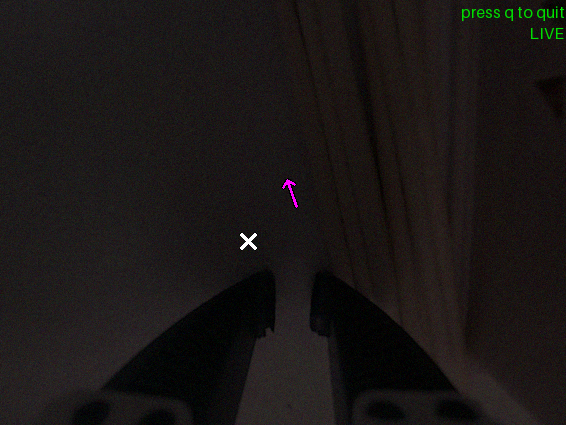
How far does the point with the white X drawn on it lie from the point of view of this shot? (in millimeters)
149

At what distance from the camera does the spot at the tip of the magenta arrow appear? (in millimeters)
146

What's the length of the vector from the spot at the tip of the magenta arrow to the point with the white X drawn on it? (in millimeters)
26

